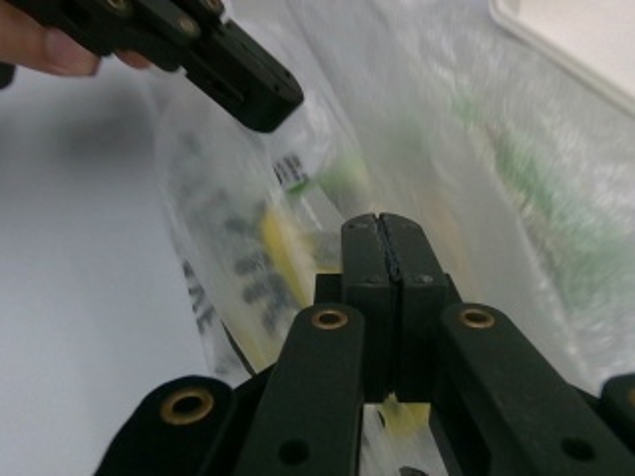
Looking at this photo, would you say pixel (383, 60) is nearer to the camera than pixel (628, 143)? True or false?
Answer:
False
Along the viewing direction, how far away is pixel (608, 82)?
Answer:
22.3 cm
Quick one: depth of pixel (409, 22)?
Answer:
26.8 cm
